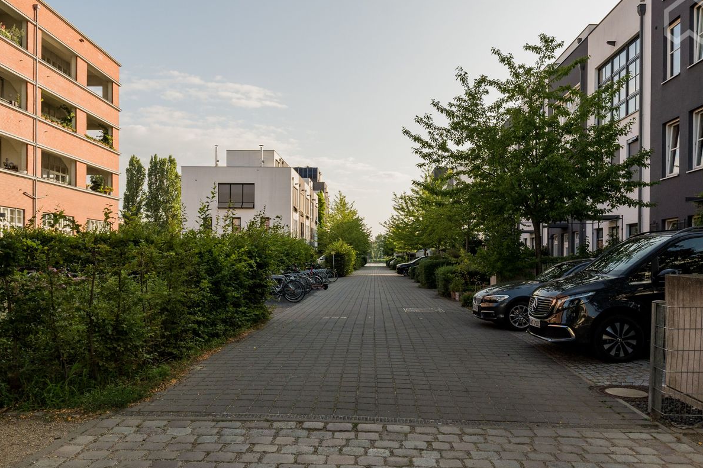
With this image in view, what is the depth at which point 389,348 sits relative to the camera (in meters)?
9.05

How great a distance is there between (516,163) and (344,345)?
8.06 meters

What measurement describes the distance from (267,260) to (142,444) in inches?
302

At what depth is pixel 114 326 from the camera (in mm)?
5923

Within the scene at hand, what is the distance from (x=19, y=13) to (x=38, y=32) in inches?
59.7

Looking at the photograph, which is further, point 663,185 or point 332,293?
point 332,293

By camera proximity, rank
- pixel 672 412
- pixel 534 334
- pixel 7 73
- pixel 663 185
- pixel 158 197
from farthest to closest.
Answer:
pixel 158 197
pixel 7 73
pixel 663 185
pixel 534 334
pixel 672 412

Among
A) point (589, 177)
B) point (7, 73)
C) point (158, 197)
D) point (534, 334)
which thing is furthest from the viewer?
point (158, 197)

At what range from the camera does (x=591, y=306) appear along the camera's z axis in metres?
8.14

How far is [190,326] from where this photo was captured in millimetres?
7919

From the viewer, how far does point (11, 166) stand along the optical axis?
2814 centimetres

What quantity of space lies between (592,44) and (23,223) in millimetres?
28961

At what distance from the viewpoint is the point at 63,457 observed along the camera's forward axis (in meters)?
4.14

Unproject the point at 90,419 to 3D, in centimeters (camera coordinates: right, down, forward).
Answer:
(-233, 165, 508)

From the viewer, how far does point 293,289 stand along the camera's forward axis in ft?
60.9

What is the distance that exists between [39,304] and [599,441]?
207 inches

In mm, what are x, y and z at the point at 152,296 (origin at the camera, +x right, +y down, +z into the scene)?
(-2271, 711, 6509)

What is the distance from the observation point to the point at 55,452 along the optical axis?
13.9 ft

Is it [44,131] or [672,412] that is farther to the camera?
[44,131]

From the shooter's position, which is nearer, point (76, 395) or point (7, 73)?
point (76, 395)

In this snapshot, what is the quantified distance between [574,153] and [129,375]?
1280 cm

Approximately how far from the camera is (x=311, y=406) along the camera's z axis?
18.1 ft

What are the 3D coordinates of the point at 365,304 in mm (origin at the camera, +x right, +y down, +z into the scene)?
(455, 2206, 17860)
